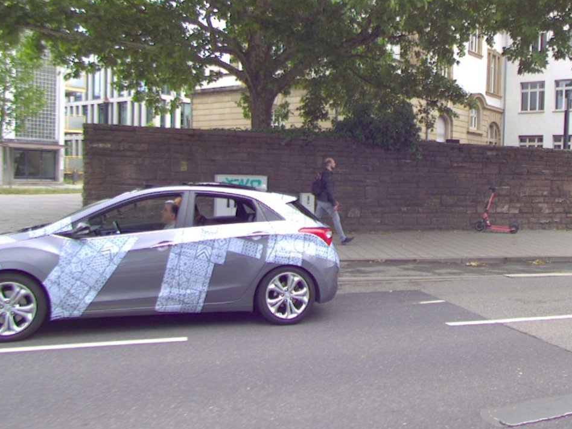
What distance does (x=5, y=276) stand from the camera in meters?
5.76

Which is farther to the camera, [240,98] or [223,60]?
[240,98]

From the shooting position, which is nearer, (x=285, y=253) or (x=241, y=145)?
(x=285, y=253)

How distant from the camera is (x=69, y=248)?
19.4ft

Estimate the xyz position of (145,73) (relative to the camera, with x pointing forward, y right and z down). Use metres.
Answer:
(23.53, -5.41, -5.24)

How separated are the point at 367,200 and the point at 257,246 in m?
9.04

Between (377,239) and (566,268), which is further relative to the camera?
(377,239)

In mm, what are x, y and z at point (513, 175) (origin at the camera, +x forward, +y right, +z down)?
(16313, 6369, -1058)

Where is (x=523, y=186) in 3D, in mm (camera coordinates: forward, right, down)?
(16463, 6739, -748)

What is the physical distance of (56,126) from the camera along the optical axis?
43.1 metres

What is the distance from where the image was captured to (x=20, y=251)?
19.0ft

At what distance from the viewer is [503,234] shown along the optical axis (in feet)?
49.1

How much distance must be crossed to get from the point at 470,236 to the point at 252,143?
226 inches

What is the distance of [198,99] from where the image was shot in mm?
37777

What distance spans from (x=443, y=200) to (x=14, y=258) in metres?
12.0

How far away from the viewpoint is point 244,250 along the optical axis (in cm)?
630

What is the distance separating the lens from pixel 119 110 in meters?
66.2

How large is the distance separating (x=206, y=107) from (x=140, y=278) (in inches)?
1267

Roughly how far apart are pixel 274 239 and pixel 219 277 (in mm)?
689

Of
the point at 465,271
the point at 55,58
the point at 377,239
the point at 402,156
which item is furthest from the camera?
the point at 55,58

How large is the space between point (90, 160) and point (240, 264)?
7913 millimetres

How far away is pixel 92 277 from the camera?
19.5ft

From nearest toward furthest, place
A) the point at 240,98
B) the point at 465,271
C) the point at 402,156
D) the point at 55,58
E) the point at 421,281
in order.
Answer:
the point at 421,281
the point at 465,271
the point at 402,156
the point at 55,58
the point at 240,98
